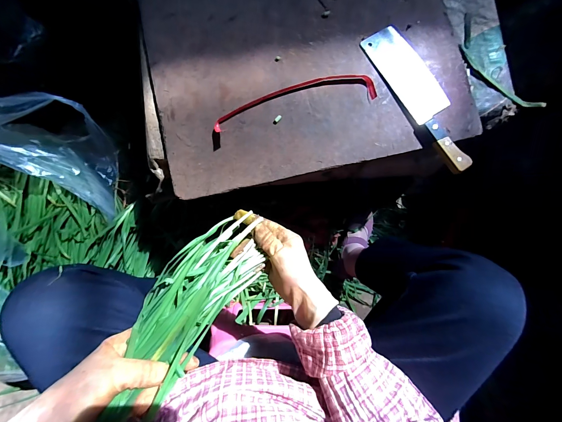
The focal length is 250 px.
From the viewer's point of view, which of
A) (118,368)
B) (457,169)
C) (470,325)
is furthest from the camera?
(457,169)

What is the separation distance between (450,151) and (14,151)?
786mm

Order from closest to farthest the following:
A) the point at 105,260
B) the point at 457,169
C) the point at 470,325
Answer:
the point at 470,325 < the point at 457,169 < the point at 105,260

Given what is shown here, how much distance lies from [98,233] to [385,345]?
640 mm

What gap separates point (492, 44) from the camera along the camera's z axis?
1.471 feet

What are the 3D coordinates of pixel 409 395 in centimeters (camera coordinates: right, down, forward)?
(15.2, 21.9, 30.0)

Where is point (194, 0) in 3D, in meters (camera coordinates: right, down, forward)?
(-0.149, -0.362, 0.435)

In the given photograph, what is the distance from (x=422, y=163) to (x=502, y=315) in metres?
0.42

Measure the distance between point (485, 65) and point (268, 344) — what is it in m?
0.63

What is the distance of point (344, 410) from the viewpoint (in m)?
0.30

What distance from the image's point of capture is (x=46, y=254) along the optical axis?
544mm

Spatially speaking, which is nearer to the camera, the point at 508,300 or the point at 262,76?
the point at 508,300

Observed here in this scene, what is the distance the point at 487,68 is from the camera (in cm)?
44.2

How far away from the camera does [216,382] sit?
32.7 cm

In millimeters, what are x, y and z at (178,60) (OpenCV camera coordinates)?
(-175, -257, 430)

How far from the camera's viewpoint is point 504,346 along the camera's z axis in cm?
30.4

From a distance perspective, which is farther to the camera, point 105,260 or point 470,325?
point 105,260

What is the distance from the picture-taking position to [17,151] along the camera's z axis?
0.49m

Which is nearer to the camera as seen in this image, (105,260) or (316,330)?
(316,330)

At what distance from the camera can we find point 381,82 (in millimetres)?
425

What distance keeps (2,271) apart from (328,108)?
2.336 feet

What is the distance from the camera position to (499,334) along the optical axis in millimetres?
300

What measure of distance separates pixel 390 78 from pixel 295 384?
492 mm
